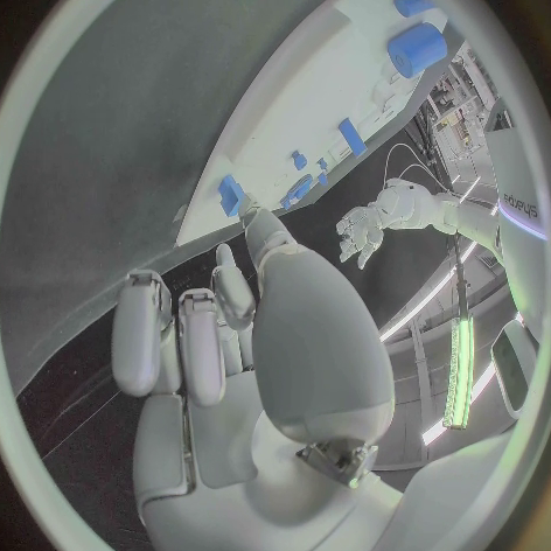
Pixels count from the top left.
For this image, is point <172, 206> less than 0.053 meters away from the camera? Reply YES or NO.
NO

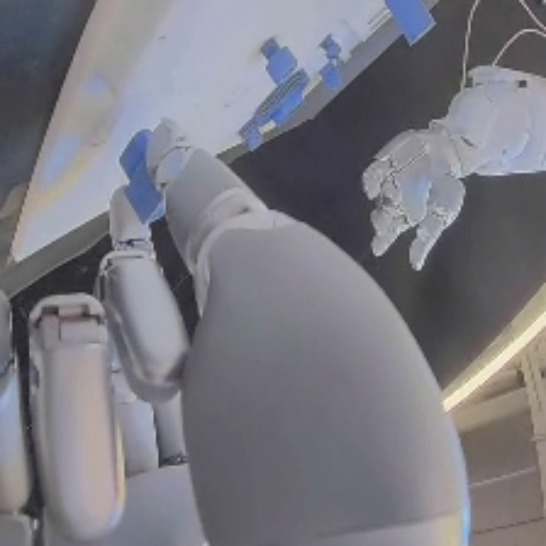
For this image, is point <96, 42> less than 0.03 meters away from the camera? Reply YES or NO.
NO

